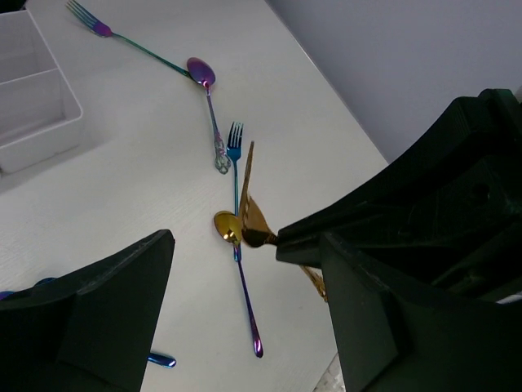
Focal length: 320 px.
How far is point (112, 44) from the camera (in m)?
0.455
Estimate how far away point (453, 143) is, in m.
0.126
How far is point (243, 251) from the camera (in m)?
0.462
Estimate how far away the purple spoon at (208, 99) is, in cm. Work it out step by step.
Physical span ≈ 18.5 cm
Opposite edges: (197, 58), (228, 168)
Span in the image = sqrt((228 - 197)^2 + (168 - 58)^2) = 114 px
Distance = focal length * physical span / span in the image = 320 * 18.5 / 114 = 51.9 cm
